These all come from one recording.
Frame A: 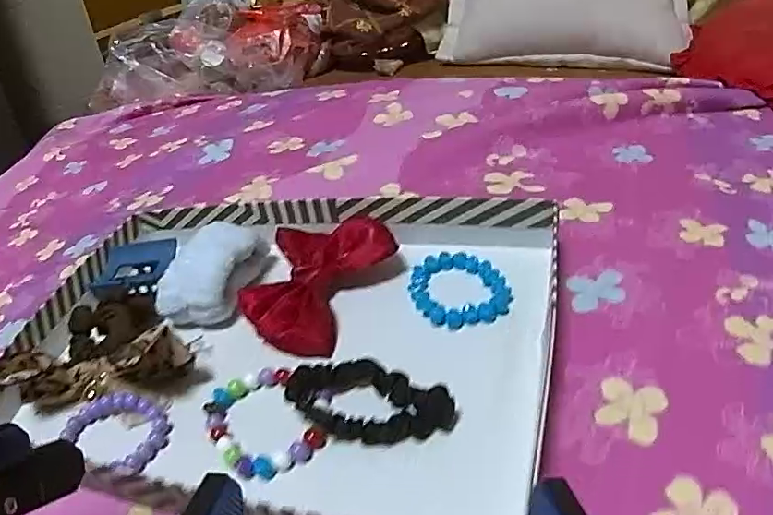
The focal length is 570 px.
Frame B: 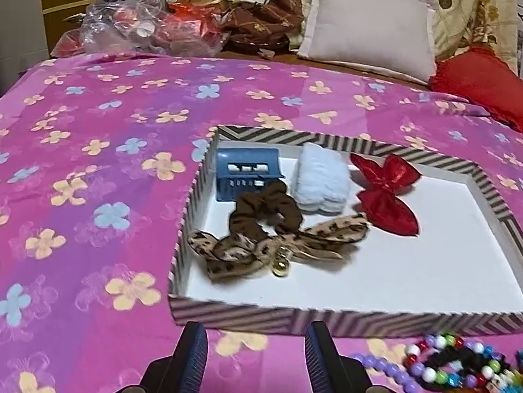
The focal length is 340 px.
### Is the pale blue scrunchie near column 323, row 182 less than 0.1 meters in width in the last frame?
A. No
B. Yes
B.

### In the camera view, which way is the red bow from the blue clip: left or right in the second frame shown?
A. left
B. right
B.

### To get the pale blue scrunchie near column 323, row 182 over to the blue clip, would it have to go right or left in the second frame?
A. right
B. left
B.

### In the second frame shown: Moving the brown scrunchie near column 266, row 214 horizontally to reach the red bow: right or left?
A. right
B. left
A.

